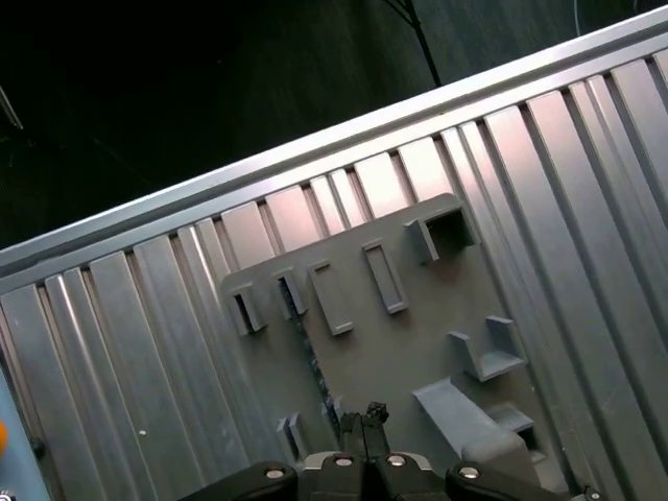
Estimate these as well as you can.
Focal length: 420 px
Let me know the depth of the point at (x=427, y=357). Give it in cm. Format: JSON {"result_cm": 33.4}
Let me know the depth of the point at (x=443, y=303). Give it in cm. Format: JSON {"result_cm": 33.6}
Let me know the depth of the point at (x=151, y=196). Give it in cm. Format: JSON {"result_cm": 34.5}
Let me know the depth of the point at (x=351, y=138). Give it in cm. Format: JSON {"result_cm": 35.1}
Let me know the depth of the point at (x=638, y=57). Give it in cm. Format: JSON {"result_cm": 35.5}
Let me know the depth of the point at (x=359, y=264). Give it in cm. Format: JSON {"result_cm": 33.7}
